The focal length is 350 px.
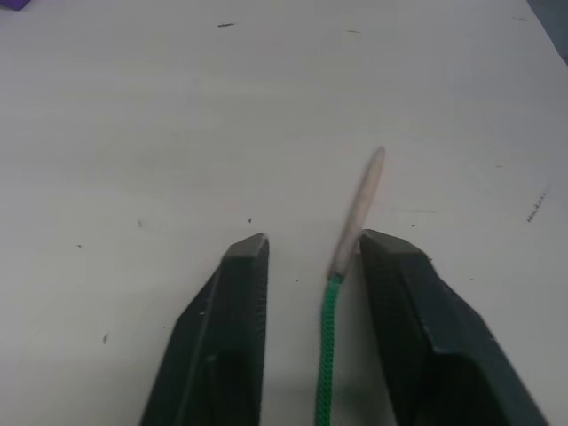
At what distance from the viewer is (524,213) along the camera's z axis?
11.0cm

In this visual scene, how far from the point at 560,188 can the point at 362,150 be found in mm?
67

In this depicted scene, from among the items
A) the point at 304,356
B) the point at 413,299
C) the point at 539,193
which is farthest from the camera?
the point at 539,193

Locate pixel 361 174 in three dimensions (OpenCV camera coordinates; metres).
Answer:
(0.026, -0.012, 0.116)

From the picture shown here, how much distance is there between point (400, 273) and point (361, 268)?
0.029 meters

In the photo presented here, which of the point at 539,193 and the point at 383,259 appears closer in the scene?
the point at 383,259

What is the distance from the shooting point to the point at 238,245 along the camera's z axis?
9.3cm

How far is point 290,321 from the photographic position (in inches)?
3.53

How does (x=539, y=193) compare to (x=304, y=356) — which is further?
(x=539, y=193)

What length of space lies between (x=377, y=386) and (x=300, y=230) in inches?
1.80

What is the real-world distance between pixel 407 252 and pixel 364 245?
20 mm

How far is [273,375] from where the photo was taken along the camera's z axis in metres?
0.082

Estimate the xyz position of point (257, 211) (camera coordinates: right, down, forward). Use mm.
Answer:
(-8, 0, 108)

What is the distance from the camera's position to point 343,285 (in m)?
0.096

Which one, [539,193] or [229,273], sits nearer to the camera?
[229,273]

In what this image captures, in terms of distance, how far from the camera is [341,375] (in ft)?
0.277

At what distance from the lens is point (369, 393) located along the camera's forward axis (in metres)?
0.083

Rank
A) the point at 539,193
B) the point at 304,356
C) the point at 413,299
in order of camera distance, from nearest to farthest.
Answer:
the point at 413,299
the point at 304,356
the point at 539,193

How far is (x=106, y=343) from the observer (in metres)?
0.087

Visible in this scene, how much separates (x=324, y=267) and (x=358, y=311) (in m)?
0.015

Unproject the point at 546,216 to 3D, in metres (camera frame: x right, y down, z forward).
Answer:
(0.084, 0.002, 0.110)

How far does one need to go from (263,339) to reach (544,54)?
0.183m

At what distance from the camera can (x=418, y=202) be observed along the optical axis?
4.36 inches
